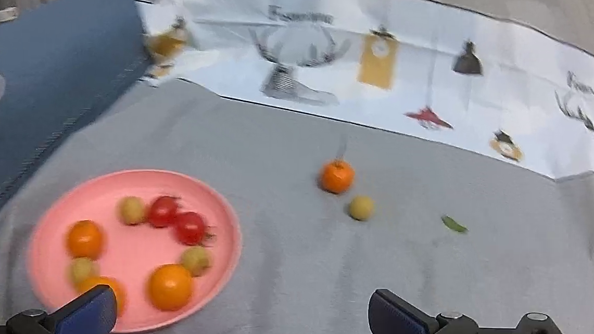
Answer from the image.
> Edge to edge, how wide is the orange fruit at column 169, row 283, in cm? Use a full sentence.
Width-wise, the orange fruit at column 169, row 283 comes in at 3.8 cm.
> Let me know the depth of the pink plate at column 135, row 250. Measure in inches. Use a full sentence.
From the lens, the pink plate at column 135, row 250 is about 14.4 in away.
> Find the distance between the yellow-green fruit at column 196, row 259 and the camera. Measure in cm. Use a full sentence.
In camera coordinates, the yellow-green fruit at column 196, row 259 has a depth of 33.9 cm.
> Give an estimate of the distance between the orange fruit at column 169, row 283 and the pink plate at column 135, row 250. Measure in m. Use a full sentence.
The real-world distance between the orange fruit at column 169, row 283 and the pink plate at column 135, row 250 is approximately 0.077 m.
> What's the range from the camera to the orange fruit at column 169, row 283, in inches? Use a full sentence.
The range from the camera to the orange fruit at column 169, row 283 is 12.1 in.
